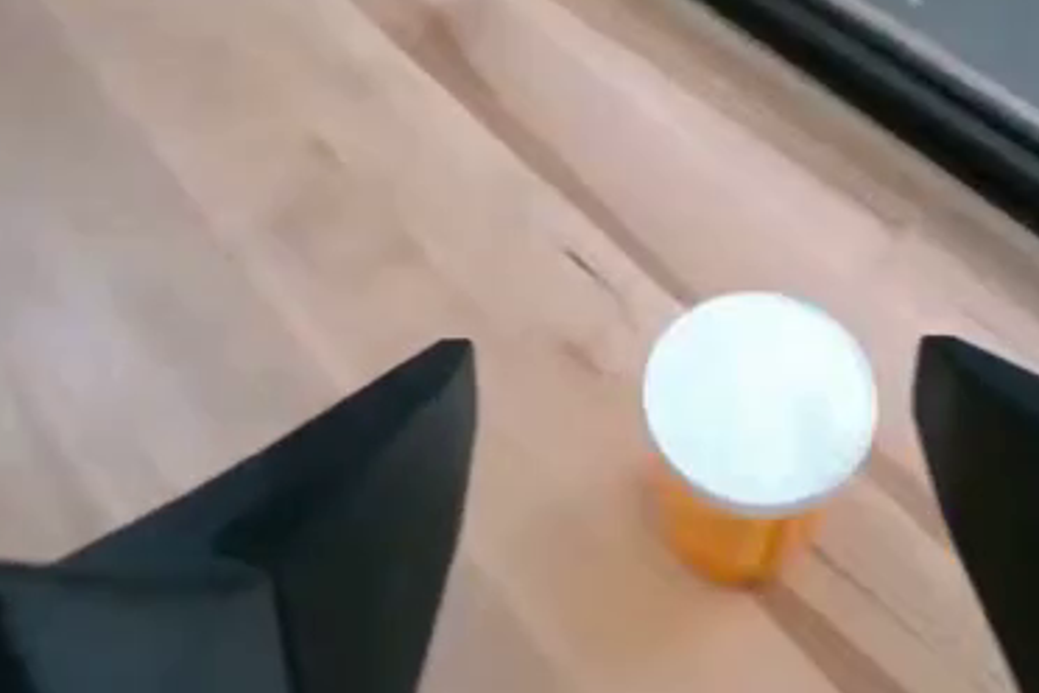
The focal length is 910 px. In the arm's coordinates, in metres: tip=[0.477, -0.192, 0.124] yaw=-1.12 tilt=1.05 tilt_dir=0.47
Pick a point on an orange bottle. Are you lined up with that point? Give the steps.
Orange bottle: at (758, 426)
Where the gripper would land, going straight down: (691, 651)
Gap right in the image: about 0.013 m
Gap up in the image: about 0.024 m
Image right, in the arm's axes = (cos(yaw), sin(yaw)) = (cos(-1.12), sin(-1.12)) = (0.436, -0.900)
Image up, in the arm's axes = (-sin(yaw), cos(yaw)) = (0.900, 0.436)
Move = gap right * image right + gap up * image up = 0.013 * (0.436, -0.900) + 0.024 * (0.900, 0.436) = (0.027, -0.001) m
Target = tip + move = (0.477, -0.192) + (0.027, -0.001) = (0.504, -0.193) m
Length of the move = sqrt(0.027^2 + (-0.001)^2) = 0.027 m
Lined up (within 0.02 m)? 0.027 >= 0.02, so no
